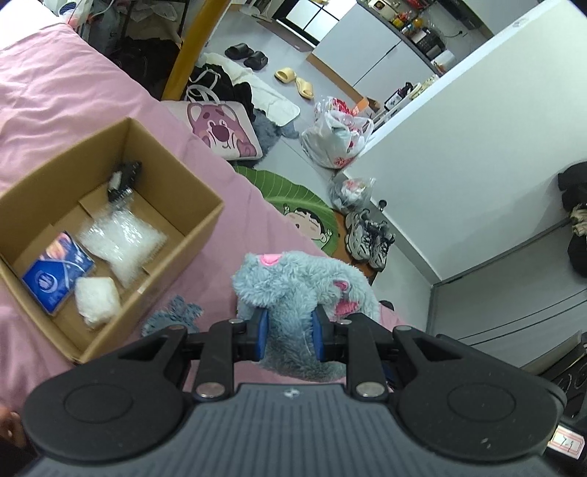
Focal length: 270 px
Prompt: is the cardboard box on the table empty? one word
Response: No

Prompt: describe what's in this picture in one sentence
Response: A black gripper is at a fluffy grey-blue plush toy on a pink-covered table next to an open cardboard box with a few items in it, with shoes, bags and cushions on the floor beyond.

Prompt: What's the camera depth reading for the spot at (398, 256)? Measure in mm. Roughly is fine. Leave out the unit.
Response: 1423

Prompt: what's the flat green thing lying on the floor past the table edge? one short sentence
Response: It looks like a leaf-shaped mat or cushion with a cartoon face on it.

